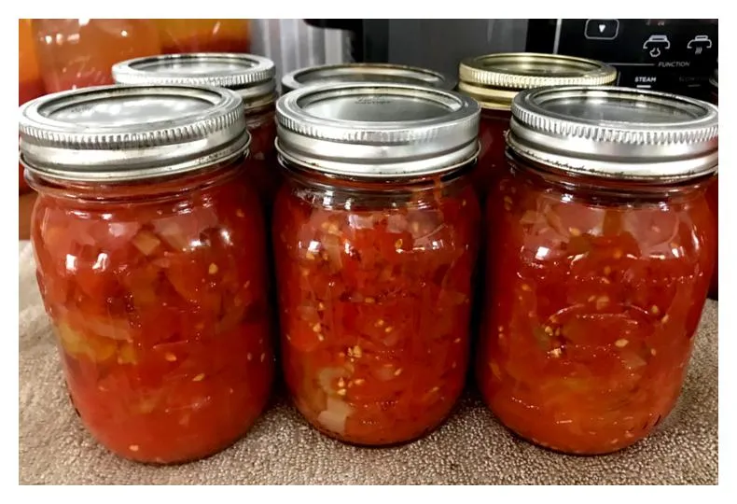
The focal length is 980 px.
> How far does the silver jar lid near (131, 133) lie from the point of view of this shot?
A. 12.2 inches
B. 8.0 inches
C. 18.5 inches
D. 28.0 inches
A
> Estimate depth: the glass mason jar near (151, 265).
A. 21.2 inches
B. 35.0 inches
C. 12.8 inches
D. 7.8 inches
C
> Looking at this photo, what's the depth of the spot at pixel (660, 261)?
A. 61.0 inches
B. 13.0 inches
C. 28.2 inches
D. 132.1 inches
B
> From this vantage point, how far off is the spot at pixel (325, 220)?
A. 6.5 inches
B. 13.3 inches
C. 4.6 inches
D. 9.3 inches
B
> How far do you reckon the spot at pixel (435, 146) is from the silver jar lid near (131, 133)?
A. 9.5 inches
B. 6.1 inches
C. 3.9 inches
C
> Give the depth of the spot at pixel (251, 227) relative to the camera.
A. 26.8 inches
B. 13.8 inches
B
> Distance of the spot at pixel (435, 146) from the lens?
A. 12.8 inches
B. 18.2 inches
A
